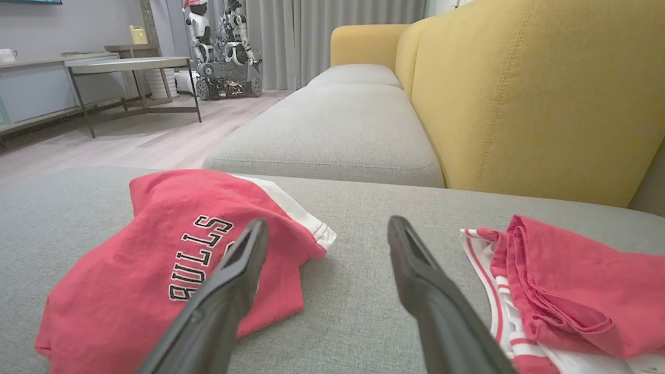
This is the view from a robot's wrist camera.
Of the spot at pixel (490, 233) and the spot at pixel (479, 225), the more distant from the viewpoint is the spot at pixel (479, 225).
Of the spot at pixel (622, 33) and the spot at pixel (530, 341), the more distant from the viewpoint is the spot at pixel (622, 33).
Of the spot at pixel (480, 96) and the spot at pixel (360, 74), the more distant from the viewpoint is the spot at pixel (360, 74).
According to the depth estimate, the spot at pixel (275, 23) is 3537 mm from the camera.
